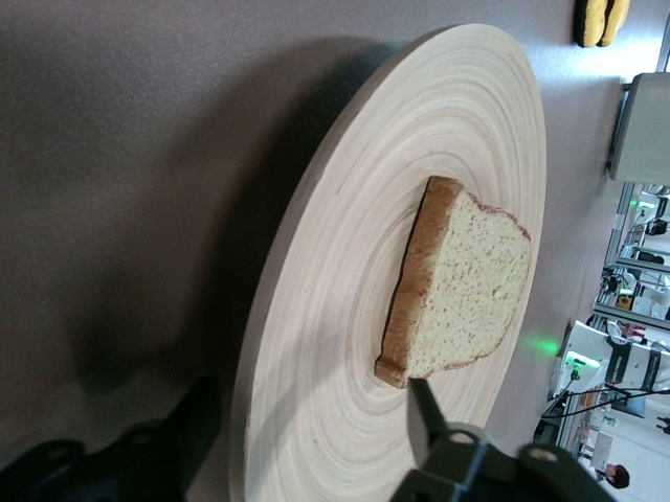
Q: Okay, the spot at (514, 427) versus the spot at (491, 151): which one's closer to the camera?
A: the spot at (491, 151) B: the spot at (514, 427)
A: A
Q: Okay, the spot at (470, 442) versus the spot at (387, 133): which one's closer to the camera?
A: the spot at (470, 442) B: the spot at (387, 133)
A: A
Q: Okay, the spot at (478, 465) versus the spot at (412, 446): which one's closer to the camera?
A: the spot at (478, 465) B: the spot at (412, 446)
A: A
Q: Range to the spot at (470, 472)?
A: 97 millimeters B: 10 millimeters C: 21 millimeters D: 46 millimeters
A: A
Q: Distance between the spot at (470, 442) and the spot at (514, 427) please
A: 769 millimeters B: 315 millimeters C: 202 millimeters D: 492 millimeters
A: A
